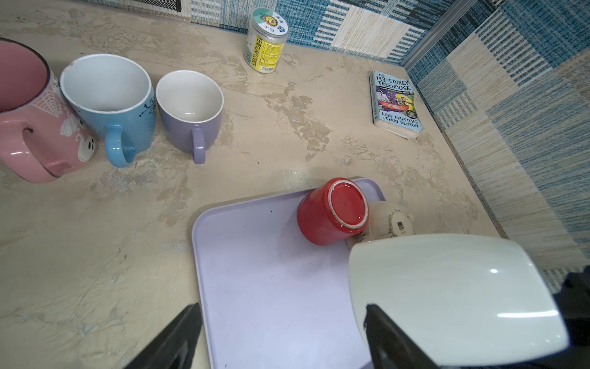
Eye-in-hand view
Camera's-eye view: which sideways move, right or left, would carry the gripper clear of the beige mug @ (392,220)?
Left.
Which image half, right or left, should the arm drop a lid in so it is on the other side from the beige mug @ (392,220)?
Left.
